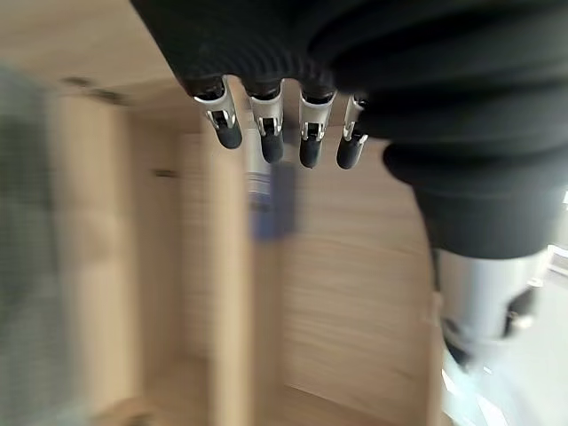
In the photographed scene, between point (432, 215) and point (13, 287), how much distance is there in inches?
33.22

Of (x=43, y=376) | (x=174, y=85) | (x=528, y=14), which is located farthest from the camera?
(x=43, y=376)

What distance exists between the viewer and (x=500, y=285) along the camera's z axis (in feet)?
0.276

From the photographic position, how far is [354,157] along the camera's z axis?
193 mm

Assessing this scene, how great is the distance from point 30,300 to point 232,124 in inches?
30.17

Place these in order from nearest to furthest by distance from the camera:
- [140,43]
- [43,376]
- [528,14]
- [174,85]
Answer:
1. [528,14]
2. [140,43]
3. [174,85]
4. [43,376]

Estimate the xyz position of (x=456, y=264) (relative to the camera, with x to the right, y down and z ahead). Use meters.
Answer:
(0.053, 0.012, 0.089)

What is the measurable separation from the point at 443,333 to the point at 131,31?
529 mm

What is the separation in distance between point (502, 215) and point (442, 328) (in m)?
0.069

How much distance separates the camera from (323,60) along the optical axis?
0.066 metres

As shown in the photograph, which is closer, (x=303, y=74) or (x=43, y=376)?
(x=303, y=74)

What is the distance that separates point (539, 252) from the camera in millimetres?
76

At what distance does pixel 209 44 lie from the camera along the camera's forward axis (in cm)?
7.2

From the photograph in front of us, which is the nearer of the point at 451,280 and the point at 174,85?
the point at 451,280

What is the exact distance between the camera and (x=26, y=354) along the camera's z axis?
63.5 cm

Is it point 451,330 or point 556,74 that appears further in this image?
point 451,330

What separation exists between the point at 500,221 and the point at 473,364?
7.7cm

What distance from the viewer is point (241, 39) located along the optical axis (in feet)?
0.223

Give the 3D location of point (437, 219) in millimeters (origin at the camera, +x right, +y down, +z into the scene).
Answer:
(45, -3, 85)

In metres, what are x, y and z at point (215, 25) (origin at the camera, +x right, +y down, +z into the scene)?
(-0.018, -0.048, 0.066)

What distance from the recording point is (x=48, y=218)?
0.651m

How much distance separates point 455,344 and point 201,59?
0.139 metres

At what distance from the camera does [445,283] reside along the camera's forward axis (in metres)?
0.097
